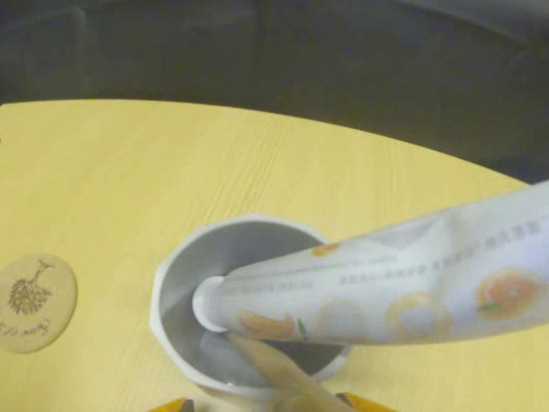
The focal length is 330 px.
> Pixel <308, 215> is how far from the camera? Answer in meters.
0.271 meters
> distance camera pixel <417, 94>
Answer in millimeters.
358 millimeters
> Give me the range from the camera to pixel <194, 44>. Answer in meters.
0.392 meters
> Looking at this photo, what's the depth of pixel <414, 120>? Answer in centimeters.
38.4 centimeters
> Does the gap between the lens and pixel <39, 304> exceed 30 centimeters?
no
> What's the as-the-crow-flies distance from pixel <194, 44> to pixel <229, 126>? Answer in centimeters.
16.3 centimeters
